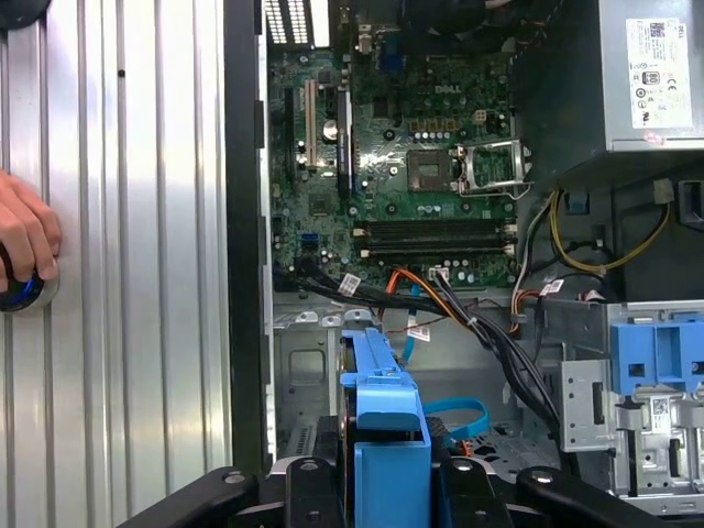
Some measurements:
If I'm looking through this camera, how far away is the spot at pixel (668, 363) (centimeters)? No need to be exact. Use a full sentence.
The camera's distance to the spot at pixel (668, 363) comes out to 29 cm.
Quick check: how far is the disk at (388, 435) from the spot at pixel (299, 42) (centimeters)? No need to be exact. Use a full sentence.
The distance of the disk at (388, 435) from the spot at pixel (299, 42) is about 41 cm.
What's the distance to the spot at pixel (299, 42) from the camera position (centimeters)? No need to be exact. Use a full sentence.
The range from the camera to the spot at pixel (299, 42) is 43 cm.
Tell me how far into the scene the disk at (388, 435) sits, measured from the camera. Answer in centimeters. No need to be exact. Use a full sentence.
The distance between the lens and the disk at (388, 435) is 12 cm.
Can you tell how far the spot at pixel (606, 103) is from the camera (centimeters)? No need to be exact. Use a full sentence.
The camera's distance to the spot at pixel (606, 103) comes out to 30 cm.
